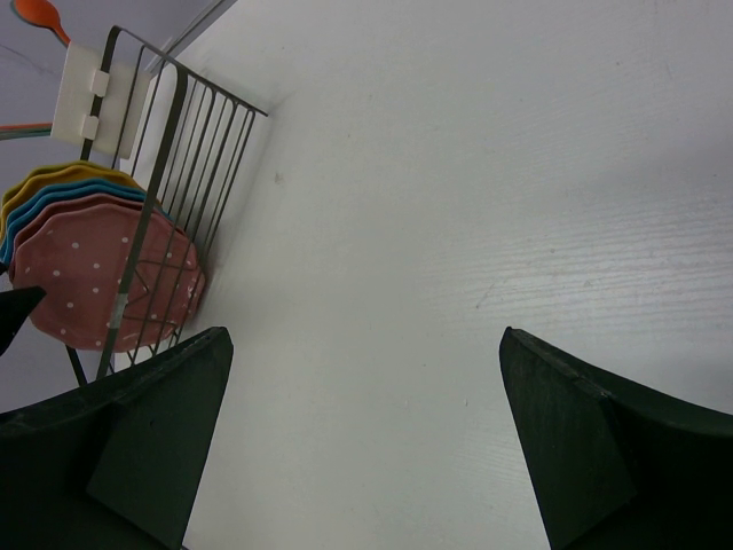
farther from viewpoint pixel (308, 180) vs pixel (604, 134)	pixel (308, 180)
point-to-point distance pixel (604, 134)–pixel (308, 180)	270 mm
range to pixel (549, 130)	288 mm
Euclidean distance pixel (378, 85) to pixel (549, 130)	165 mm
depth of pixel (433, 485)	329 mm
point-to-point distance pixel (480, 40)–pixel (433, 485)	327 mm
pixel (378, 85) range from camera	392 mm
